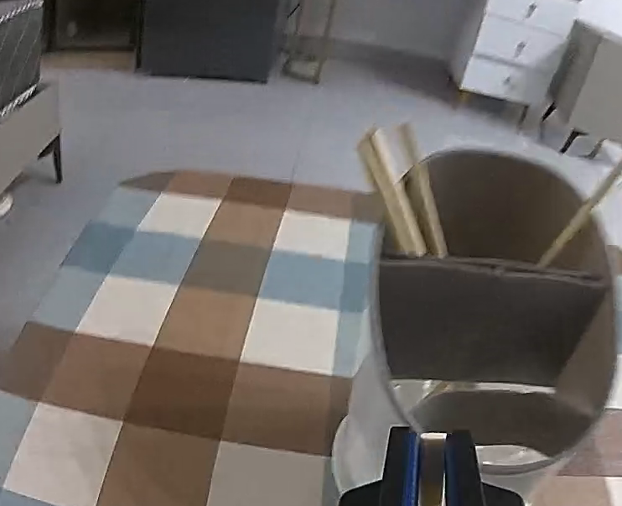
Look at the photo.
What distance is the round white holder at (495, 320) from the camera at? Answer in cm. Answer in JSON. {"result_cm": 20.9}
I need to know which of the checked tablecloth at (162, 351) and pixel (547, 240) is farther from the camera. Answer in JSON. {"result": "checked tablecloth at (162, 351)"}
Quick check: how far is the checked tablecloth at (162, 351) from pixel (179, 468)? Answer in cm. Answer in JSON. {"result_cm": 9.0}
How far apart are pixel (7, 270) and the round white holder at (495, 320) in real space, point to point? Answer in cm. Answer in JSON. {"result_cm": 96.5}
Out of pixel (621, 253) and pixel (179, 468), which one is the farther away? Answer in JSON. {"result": "pixel (621, 253)"}
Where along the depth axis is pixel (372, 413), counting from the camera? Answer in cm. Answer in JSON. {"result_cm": 19.7}
